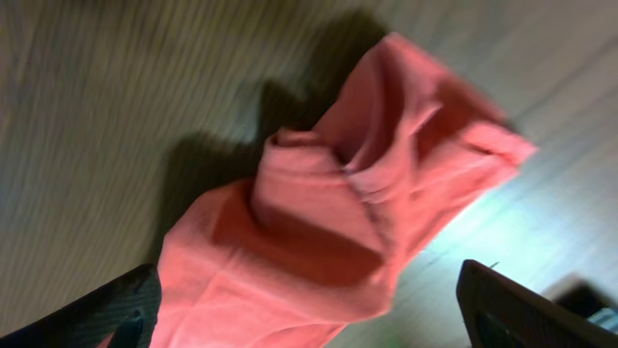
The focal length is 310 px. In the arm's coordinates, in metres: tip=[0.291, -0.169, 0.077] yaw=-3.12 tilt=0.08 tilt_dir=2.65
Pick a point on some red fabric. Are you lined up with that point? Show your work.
Red fabric: pixel (293, 245)
Spot straight below the gripper: (298, 191)
Error right in the image ≈ -0.003 m
Error up in the image ≈ -0.028 m
Image right, in the arm's axes = (cos(yaw), sin(yaw)) = (cos(-3.12), sin(-3.12)) = (-1.000, -0.022)
Image up, in the arm's axes = (-sin(yaw), cos(yaw)) = (0.022, -1.000)
Move = error right × image right + error up × image up = -0.003 × (-1.000, -0.022) + (-0.028) × (0.022, -1.000) = (0.002, 0.028) m
New position = tip + move = (0.291, -0.169) + (0.002, 0.028) = (0.293, -0.141) m
Distance to move = √(0.002² + 0.028²) = 0.028 m
Lined up (within 0.02 m)? 0.028 ≥ 0.02, so no
